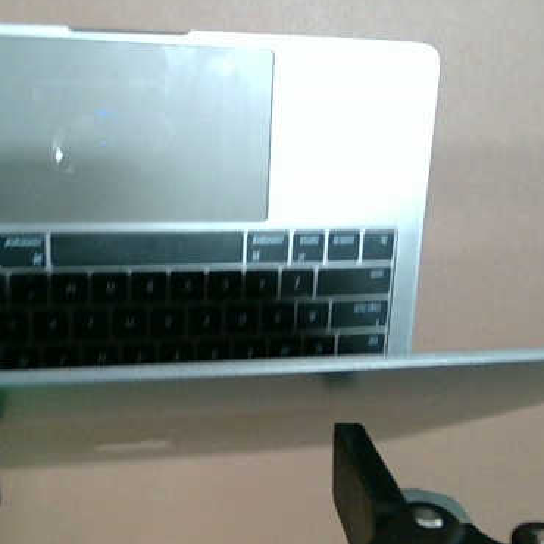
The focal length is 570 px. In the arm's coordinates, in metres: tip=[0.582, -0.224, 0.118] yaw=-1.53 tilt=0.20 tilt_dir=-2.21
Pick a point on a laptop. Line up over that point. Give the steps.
Laptop: at (9, 196)
Where the gripper would land: (163, 409)
Error right in the image ≈ -0.060 m
Error up in the image ≈ 0.054 m
Image right, in the arm's axes = (cos(yaw), sin(yaw)) = (cos(-1.53), sin(-1.53)) = (0.041, -0.999)
Image up, in the arm's axes = (-sin(yaw), cos(yaw)) = (0.999, 0.041)
Move = error right · image right + error up · image up = -0.060 · (0.041, -0.999) + 0.054 · (0.999, 0.041) = (0.051, 0.062) m
Target = tip + move = (0.582, -0.224) + (0.051, 0.062) = (0.633, -0.162) m
Length of the move = √(0.051² + 0.062²) = 0.080 m
Already lined up (within 0.02 m)? 0.080 ≥ 0.02, so no
